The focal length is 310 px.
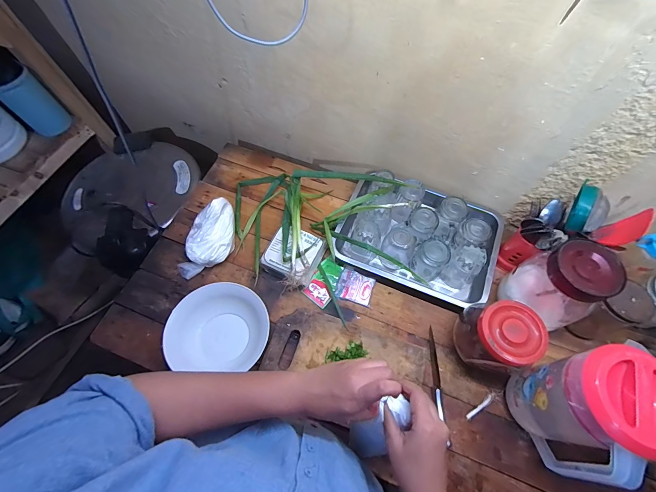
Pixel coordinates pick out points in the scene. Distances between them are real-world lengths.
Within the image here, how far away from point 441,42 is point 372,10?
12.0 cm

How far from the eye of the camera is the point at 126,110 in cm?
103.9

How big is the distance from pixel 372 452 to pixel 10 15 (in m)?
1.250

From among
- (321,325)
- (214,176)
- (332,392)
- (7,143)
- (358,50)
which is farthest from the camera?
(7,143)

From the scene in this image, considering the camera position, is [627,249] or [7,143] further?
[7,143]

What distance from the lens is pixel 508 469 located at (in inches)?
21.39

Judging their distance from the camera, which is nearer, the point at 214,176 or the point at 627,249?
the point at 627,249

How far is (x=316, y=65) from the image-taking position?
0.620 metres

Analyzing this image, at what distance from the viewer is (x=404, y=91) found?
0.599 meters

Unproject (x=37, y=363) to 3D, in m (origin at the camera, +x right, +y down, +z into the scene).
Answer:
(-1.081, 0.437, 1.171)

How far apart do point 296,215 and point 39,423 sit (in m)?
0.525

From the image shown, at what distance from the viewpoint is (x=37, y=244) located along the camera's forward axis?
1.234 metres

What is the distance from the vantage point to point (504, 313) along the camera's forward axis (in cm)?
52.7

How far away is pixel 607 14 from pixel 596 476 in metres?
0.575

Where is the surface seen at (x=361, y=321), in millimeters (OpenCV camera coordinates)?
(70, 159, 661)

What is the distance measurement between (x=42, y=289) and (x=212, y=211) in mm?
1060

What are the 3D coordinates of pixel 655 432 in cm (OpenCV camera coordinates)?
(39.0, 22.3, 37.4)

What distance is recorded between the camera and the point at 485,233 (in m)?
0.663

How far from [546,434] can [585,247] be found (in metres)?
0.323

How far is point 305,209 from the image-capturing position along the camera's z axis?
2.534 ft

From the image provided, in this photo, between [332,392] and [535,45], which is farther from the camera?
[535,45]

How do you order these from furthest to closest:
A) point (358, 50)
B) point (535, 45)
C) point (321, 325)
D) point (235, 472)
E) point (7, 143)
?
point (7, 143), point (321, 325), point (358, 50), point (535, 45), point (235, 472)

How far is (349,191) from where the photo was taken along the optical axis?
80.4cm
